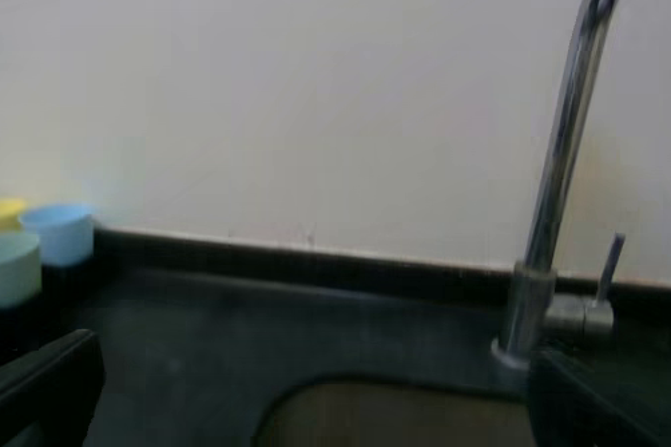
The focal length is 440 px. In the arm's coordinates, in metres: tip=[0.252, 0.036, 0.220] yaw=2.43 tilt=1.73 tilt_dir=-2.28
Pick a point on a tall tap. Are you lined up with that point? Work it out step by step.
Tall tap: at (558, 178)
Going straight down, the gripper lands: below the image
Gap right in the image ≈ 0.198 m
Gap up in the image ≈ 0.276 m
Image right, in the arm's axes = (cos(yaw), sin(yaw)) = (cos(2.43), sin(2.43)) = (-0.757, 0.653)
Image up, in the arm's axes = (-sin(yaw), cos(yaw)) = (-0.653, -0.757)
Move = gap right × image right + gap up × image up = 0.198 × (-0.757, 0.653) + 0.276 × (-0.653, -0.757) = (-0.330, -0.080) m
Goal = tip + move = (0.252, 0.036) + (-0.330, -0.080) = (-0.078, -0.044) m
Distance to move = √((-0.330)² + (-0.080)²) = 0.340 m
Lined up (within 0.02 m)? 0.340 ≥ 0.02, so no
